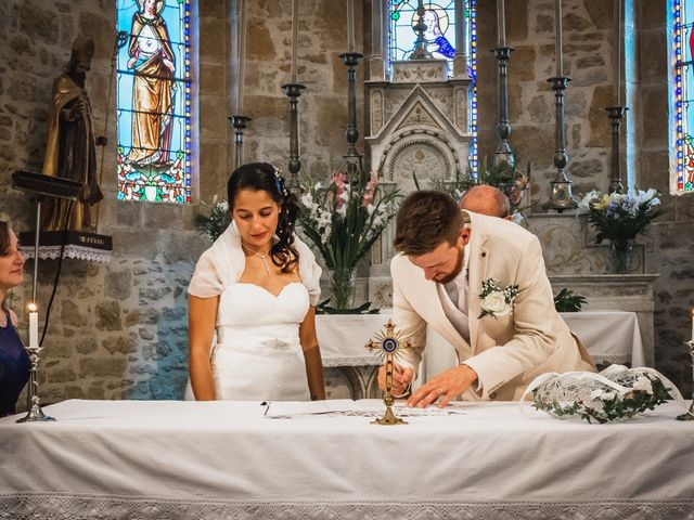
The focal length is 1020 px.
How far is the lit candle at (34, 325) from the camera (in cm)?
311.7
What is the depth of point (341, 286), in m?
6.77
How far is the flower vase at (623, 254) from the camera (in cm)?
793.0
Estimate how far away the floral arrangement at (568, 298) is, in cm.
689.1
